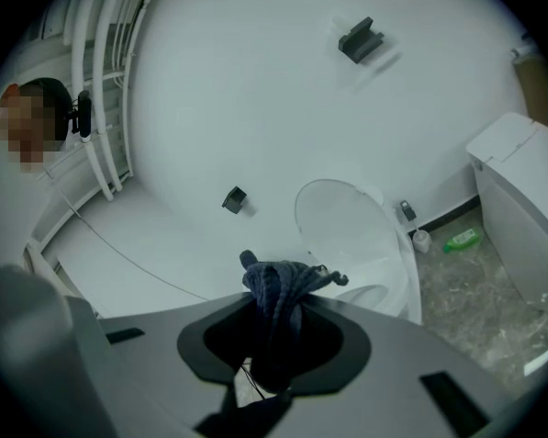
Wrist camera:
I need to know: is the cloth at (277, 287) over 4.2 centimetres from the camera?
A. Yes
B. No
A

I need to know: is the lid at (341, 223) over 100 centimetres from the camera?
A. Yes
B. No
B

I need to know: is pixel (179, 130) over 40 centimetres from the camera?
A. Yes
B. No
A

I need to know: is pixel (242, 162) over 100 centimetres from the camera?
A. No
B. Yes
A

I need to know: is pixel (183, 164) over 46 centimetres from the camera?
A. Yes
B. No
A

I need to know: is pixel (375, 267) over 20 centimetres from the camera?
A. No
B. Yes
B

